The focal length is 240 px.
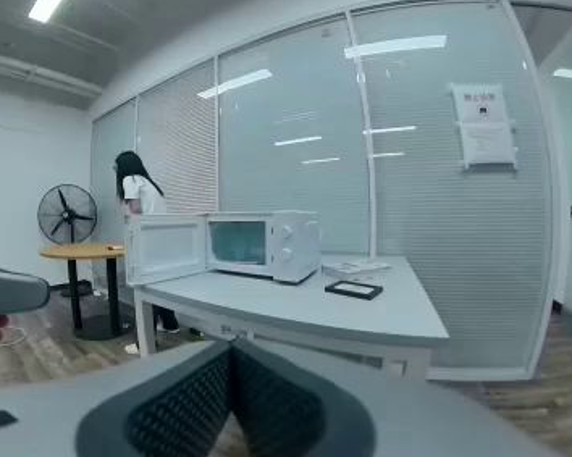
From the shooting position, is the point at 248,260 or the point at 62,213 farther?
the point at 62,213

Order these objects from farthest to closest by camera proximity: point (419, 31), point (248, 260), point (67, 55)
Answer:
point (67, 55)
point (419, 31)
point (248, 260)

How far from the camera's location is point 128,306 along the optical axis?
216.7 centimetres

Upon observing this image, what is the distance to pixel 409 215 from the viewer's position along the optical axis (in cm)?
135.4

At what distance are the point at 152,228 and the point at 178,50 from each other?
209.6cm

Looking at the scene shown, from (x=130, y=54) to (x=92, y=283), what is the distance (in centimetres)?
300.7

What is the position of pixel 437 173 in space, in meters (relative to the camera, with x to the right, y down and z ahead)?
(0.845, -0.293, 1.288)

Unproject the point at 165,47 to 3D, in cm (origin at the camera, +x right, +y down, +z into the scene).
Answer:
(-113.6, -186.1, 191.8)

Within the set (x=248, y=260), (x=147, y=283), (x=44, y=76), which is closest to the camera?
(x=147, y=283)

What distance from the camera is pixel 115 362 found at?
1240mm

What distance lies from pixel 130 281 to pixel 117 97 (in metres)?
2.739

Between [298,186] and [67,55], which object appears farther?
[67,55]

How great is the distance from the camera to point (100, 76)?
7.737 ft

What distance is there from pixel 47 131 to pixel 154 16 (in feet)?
6.509

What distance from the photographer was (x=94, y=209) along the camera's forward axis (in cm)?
246.3

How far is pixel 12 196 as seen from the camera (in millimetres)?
1719

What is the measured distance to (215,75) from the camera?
1.734 m

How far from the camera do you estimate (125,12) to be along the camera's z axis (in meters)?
1.744

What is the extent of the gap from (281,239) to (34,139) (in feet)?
11.185

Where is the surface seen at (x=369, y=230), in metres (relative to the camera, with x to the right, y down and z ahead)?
(0.486, 0.010, 1.436)

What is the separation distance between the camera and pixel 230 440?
0.891m

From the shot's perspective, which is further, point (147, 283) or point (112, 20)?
point (112, 20)

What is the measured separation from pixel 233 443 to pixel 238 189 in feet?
4.980
